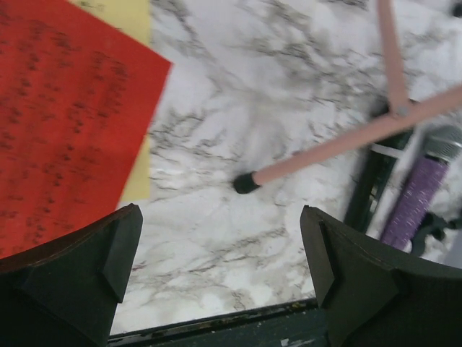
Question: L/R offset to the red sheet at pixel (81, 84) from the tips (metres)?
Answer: left by 0.097 metres

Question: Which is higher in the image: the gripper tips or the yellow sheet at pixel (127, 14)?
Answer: the yellow sheet at pixel (127, 14)

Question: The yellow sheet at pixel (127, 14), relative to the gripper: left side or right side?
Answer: left

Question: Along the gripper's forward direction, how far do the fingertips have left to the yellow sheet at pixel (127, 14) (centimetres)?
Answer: 12.8 centimetres

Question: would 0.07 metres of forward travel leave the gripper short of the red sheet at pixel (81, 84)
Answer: yes

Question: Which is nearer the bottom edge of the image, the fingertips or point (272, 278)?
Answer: point (272, 278)

